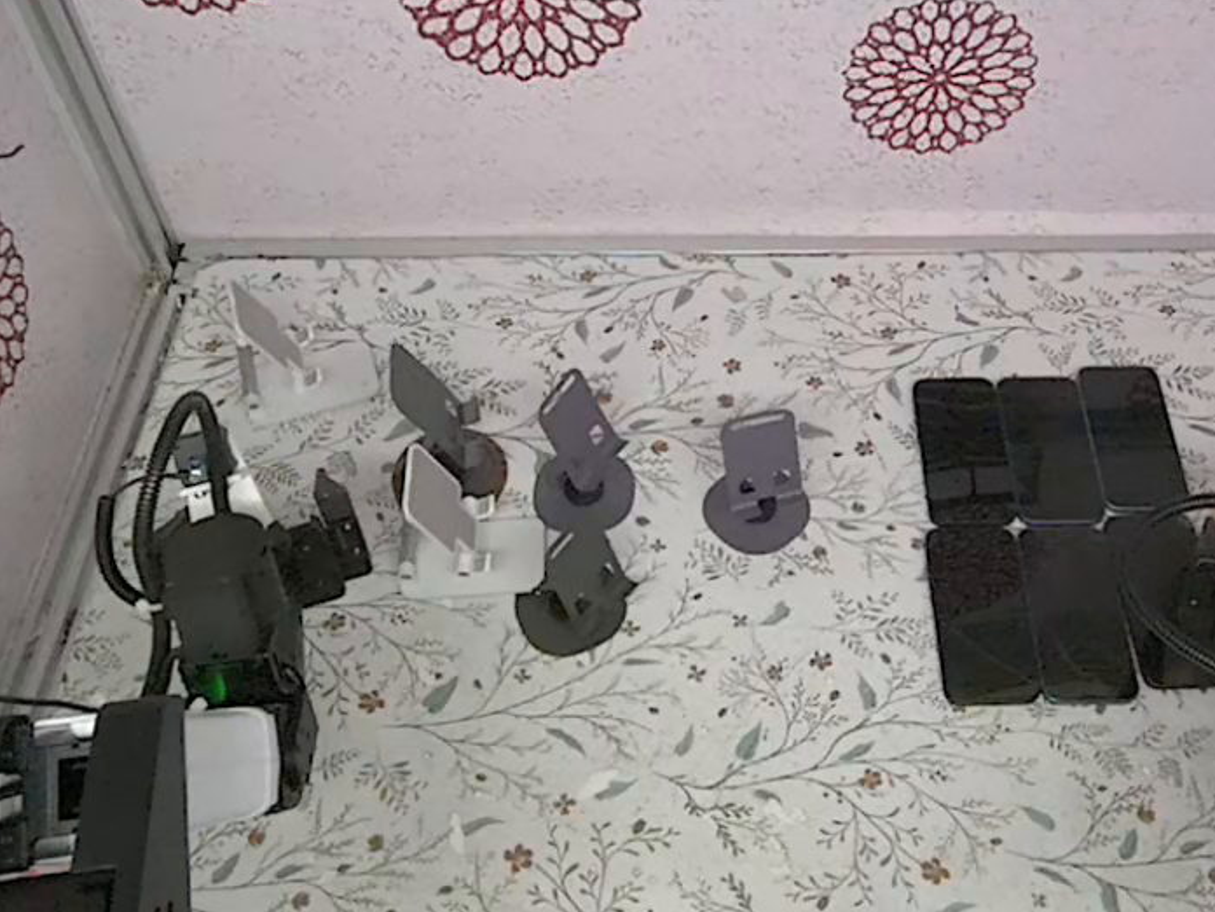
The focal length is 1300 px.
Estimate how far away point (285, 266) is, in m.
1.236
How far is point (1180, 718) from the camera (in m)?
0.937
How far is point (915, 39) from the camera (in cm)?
112.1
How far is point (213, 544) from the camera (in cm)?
73.6
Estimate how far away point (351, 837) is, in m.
0.885
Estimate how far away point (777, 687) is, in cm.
95.7
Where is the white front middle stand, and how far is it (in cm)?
(435, 505), 98.2 cm
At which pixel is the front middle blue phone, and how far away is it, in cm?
(1048, 423), 109.7 cm
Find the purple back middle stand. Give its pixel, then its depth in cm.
(758, 505), 100.4 cm
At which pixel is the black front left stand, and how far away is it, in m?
(583, 598), 0.952 m
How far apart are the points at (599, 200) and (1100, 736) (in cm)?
65.5
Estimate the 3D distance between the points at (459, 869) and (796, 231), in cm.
67.2
